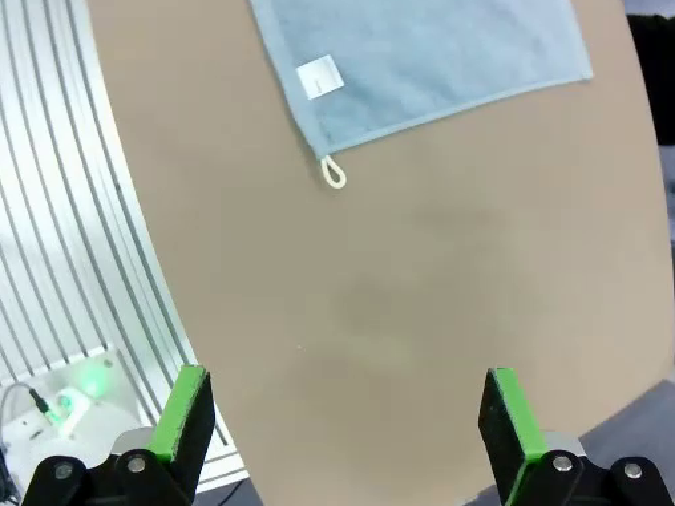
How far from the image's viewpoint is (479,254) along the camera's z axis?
0.476 m

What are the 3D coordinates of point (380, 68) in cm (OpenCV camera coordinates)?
(4.0, -17.2, 42.4)

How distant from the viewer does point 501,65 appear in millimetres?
450

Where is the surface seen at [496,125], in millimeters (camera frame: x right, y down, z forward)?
(161, -129, 460)

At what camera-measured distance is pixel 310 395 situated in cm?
46.0

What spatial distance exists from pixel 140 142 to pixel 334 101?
17.7 cm

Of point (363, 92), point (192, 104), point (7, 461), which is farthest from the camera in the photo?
point (7, 461)

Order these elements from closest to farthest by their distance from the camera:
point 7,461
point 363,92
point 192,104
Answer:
point 192,104, point 363,92, point 7,461

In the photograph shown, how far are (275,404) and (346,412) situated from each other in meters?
0.073

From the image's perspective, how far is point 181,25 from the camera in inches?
14.96

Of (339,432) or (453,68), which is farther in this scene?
(339,432)

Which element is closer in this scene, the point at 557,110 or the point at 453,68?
the point at 453,68

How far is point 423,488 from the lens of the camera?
51.1 centimetres

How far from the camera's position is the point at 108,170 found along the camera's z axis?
51.0 centimetres

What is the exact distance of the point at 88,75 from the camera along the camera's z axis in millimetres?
487

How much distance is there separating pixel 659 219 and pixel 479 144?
11.82 inches

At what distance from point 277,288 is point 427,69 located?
0.252m

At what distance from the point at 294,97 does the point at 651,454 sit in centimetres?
244.6

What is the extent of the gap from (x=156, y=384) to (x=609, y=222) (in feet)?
1.935

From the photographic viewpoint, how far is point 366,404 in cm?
47.6

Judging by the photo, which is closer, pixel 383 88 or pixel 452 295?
pixel 383 88

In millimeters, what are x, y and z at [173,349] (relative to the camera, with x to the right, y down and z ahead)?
(-201, 119, 559)

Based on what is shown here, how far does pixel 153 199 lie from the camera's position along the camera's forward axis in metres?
0.399
